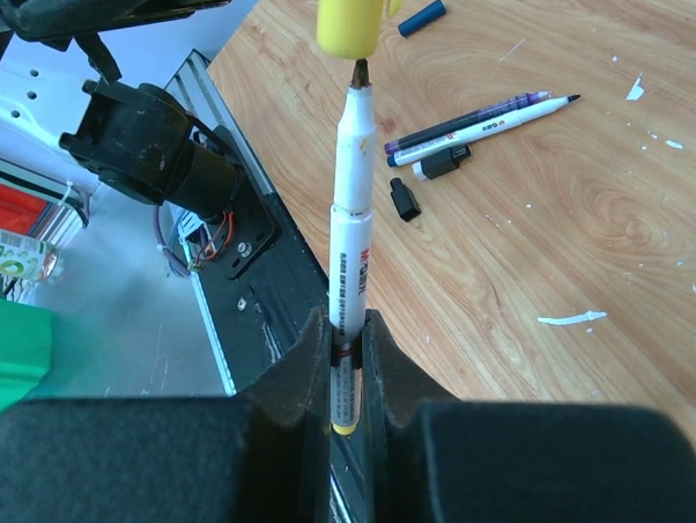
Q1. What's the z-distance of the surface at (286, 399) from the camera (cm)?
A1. roughly 7.7 cm

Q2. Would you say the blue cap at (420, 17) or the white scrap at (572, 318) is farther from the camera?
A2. the blue cap

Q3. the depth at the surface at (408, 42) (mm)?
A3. roughly 382 mm

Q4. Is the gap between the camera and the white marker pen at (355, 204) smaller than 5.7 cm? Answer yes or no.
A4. no

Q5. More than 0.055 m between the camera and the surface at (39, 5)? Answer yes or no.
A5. yes

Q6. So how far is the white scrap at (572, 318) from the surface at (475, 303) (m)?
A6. roughly 0.056 m

